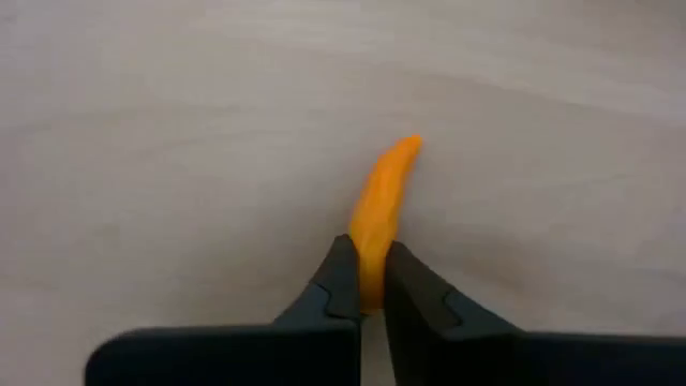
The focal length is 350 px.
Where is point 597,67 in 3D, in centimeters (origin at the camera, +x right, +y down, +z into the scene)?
(7.8, -4.0, 10.7)

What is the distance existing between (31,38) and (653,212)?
20.1 cm

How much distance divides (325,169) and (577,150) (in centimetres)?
7.8

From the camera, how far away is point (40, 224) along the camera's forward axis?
0.11 metres

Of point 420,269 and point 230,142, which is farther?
point 230,142

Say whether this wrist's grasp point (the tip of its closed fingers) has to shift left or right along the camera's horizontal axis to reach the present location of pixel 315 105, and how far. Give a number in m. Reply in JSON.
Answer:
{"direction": "left", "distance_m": 0.020}

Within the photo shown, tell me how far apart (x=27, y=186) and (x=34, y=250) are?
2.0cm

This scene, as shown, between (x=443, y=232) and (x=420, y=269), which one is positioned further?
(x=443, y=232)

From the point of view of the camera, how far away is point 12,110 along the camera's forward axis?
0.356 ft

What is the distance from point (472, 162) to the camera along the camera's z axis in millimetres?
106

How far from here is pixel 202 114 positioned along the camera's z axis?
10.8 cm

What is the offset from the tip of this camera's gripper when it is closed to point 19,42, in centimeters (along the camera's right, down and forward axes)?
(-11.3, -6.7, 0.0)

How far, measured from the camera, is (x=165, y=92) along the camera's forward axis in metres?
0.11

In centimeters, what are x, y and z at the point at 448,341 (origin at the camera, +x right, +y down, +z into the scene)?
(1.6, 2.3, 5.4)

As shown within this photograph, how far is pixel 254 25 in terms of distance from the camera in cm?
10.8

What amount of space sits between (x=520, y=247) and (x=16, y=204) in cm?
15.6

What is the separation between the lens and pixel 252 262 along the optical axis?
0.349 ft

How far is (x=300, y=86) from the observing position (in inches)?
4.24

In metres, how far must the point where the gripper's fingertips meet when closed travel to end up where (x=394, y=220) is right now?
0.02

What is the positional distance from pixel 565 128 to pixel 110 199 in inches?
5.60

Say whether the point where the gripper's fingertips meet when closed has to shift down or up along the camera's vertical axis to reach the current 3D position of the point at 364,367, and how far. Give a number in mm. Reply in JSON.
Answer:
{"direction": "down", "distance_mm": 33}

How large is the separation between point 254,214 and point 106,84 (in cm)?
6.3

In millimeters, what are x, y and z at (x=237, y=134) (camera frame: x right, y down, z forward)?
(-33, -19, 108)

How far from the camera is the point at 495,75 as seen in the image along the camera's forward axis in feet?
0.35

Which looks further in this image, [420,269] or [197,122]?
[197,122]
